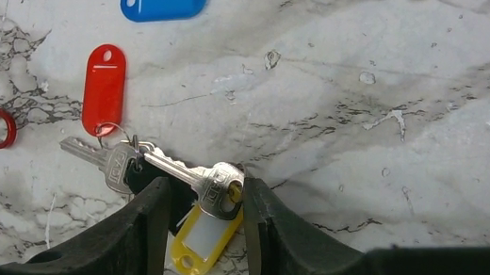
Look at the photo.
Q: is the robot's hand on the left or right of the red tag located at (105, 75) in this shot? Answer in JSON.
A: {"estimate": "right"}
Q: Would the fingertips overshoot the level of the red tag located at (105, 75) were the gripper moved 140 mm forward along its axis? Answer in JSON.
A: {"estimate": true}
